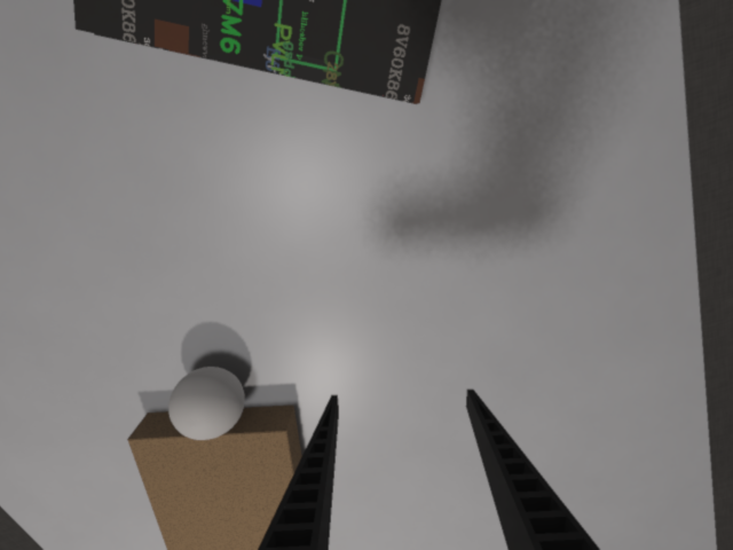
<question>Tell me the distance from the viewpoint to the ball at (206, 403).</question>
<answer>Approximately 30.8 cm</answer>
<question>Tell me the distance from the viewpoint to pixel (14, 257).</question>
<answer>Approximately 32.1 cm</answer>
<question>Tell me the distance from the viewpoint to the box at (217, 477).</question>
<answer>Approximately 35.7 cm</answer>
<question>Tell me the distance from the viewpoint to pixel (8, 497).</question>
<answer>Approximately 41.5 cm</answer>
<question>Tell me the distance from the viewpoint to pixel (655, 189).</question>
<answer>Approximately 29.3 cm</answer>
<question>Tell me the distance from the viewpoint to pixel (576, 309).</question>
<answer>Approximately 33.0 cm</answer>
